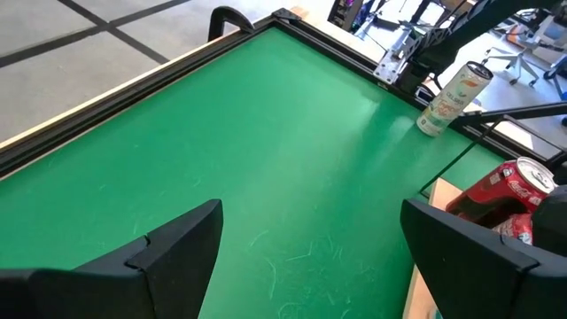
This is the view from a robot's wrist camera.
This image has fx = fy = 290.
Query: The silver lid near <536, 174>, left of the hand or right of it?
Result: Should be right.
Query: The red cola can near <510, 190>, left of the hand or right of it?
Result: Should be right.
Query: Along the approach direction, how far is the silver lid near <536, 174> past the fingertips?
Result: The silver lid near <536, 174> is 8.4 inches ahead.
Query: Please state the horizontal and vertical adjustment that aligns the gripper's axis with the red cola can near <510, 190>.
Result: It's 9.9 inches to the right and 3.5 inches down.
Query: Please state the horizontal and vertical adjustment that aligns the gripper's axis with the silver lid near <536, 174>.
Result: In the gripper's frame, pointing the fingers straight at the silver lid near <536, 174> calls for a shift of 11.1 inches to the right and 2.8 inches down.
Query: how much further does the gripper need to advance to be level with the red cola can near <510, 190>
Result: 8.0 inches.
